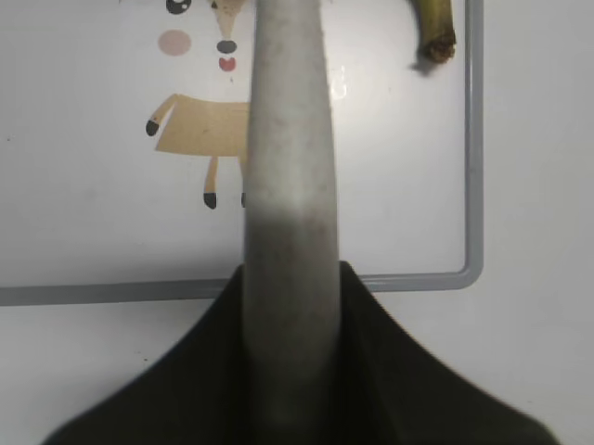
By my estimate, the grey knife handle at (289, 167) is 3 inches from the camera.
The spot at pixel (535, 108) sits 8 inches from the camera.
The distance between the camera and the spot at pixel (226, 46) comes out to 8 inches.
